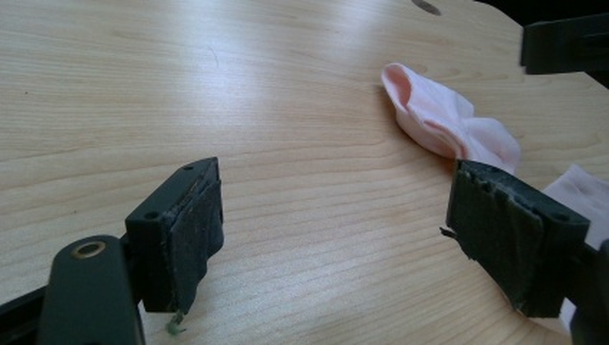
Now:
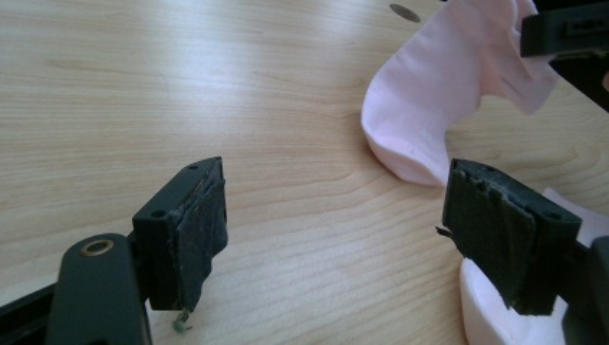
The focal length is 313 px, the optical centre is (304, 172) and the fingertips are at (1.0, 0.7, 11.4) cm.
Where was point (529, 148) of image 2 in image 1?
[552, 131]
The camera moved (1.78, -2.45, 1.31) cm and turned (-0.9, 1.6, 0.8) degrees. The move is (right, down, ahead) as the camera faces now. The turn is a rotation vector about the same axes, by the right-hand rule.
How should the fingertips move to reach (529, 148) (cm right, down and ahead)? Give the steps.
Same point in image 1: (552, 131)
Lens distortion: small
Without the rotation = (552, 131) rotated by (0.9, -1.6, -0.8) degrees = (538, 124)
Parallax in y = 124 - 148 = -24 px
Pixels from centre = 124 - 172 = -48 px
Depth = (focal length * move down - pixels from centre * move ahead) / parallax = (313 * (-2.45) - (-48) * 1.31) / (-24) = (-766.85 - (-62.88)) / (-24) = -703.97 / (-24) = 29.3 cm
Right of the camera: about 21.3 cm
Down from the camera: about -2.3 cm
Offset = (right, down, depth) - fingertips = (21.3, -2.3, 29.3) - (1.0, 0.7, 11.4) = (20.3, -3.0, 17.9) cm
Would the fingertips close on that exact spot? no
